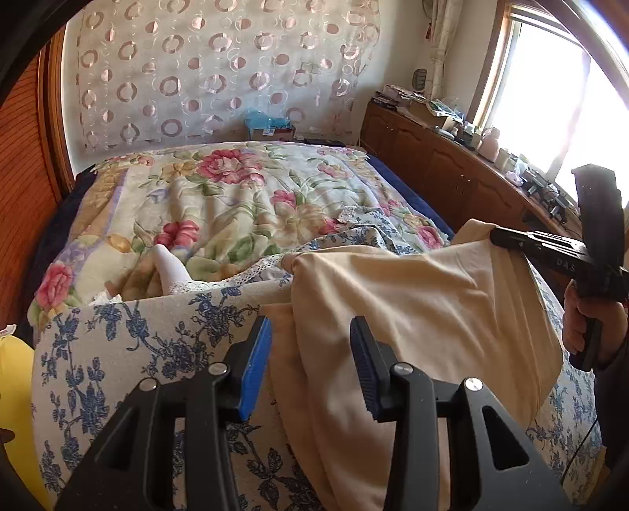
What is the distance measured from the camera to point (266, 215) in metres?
0.657

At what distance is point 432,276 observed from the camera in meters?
0.166

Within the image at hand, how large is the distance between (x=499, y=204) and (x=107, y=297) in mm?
1593

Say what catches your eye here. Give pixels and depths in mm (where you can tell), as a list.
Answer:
- cream garment [412,306]: 151 mm
- floral quilt [236,197]: 698 mm
- blue-flowered sheet [129,334]: 129 mm
- yellow cushion [16,385]
- wooden cabinet [452,168]: 1218 mm

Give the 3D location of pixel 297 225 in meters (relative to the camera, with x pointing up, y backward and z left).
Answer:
(0.101, -0.671, 0.042)

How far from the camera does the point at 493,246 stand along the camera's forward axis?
188mm

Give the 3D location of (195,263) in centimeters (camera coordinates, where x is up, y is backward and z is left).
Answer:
(-0.6, -48.8, 25.8)

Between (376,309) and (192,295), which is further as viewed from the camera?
(192,295)

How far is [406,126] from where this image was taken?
1448mm

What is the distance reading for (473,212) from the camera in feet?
3.775

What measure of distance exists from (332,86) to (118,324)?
1.943 meters

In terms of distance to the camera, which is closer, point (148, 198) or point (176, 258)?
point (176, 258)

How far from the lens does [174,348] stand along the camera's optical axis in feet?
0.440

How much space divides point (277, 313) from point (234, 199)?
2.010ft

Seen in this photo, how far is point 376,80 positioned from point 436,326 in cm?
214.3

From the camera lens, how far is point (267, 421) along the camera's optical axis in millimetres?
117

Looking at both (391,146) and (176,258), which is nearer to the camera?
(176,258)

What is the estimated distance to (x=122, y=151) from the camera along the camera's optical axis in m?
1.200
